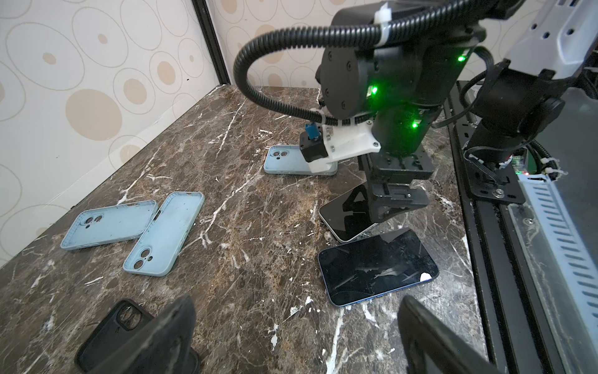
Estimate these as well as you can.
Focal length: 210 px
**Question:** Would nudging the phone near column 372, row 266 a little to the left in the camera's view make the gap between the phone and the gripper smaller or larger?
**Answer:** smaller

**Question:** From the camera's perspective, should a hand pushing the phone sideways away from the gripper start on its right or left side?
**Answer:** left

